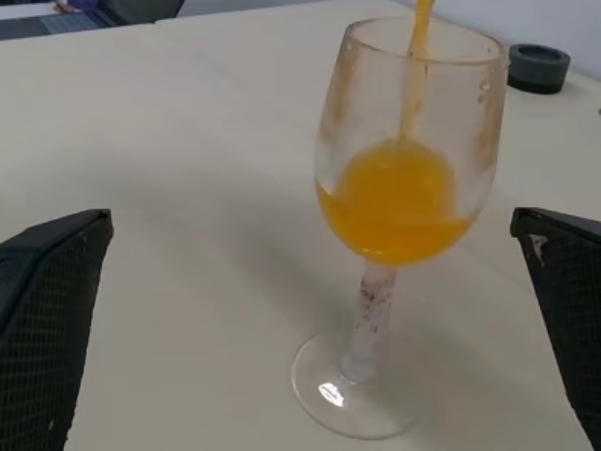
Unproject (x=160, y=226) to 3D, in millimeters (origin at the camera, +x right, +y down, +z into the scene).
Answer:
(-91, 0, 385)

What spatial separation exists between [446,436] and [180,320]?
140mm

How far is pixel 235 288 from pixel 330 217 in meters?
0.125

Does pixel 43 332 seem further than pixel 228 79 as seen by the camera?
No

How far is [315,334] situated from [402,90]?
6.37 inches

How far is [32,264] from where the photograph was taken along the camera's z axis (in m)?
0.072

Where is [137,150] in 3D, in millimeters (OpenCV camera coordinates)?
(-128, -59, 460)

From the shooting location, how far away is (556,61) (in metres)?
0.627

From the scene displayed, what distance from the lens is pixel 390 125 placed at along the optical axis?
0.206 m

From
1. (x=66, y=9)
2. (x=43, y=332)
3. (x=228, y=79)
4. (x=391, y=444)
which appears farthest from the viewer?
(x=66, y=9)

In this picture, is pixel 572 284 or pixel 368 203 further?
pixel 368 203

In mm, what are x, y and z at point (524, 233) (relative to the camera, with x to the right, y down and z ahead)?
(36, 1, 102)

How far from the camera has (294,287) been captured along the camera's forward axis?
0.352 m

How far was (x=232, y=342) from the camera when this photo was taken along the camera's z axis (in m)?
0.312

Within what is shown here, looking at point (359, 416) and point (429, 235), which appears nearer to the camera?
point (429, 235)

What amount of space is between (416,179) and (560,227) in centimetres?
12.0

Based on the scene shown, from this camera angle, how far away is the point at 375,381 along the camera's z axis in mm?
301

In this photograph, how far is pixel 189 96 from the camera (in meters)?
0.554

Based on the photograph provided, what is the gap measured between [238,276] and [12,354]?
11.43 inches

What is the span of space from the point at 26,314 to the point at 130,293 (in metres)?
0.274

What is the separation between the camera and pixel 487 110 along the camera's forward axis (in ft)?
0.676

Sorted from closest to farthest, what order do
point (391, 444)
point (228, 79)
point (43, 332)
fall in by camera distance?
point (43, 332) → point (391, 444) → point (228, 79)

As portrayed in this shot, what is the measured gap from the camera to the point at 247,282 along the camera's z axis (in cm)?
35.0
